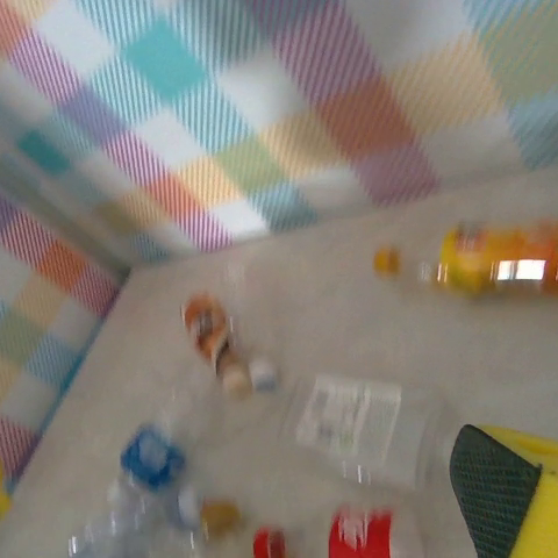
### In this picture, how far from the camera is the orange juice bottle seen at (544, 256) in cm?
About 35.5 cm.

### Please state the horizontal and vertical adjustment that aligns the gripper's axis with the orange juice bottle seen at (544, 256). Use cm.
It's 25.4 cm to the right and 6.7 cm down in the gripper's frame.

